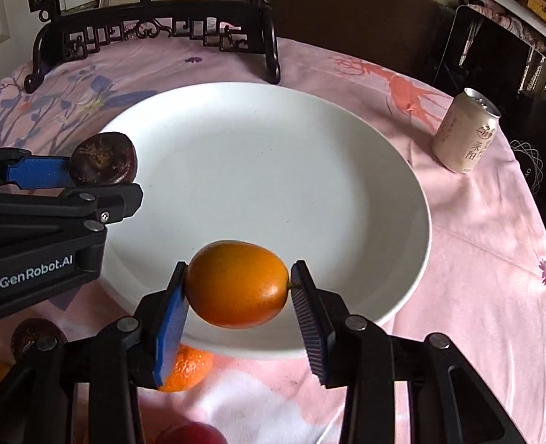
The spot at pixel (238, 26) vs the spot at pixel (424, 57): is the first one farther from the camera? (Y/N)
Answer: N
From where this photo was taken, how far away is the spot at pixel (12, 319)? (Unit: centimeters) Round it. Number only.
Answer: 13
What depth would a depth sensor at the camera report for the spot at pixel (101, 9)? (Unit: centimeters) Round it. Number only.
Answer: 28
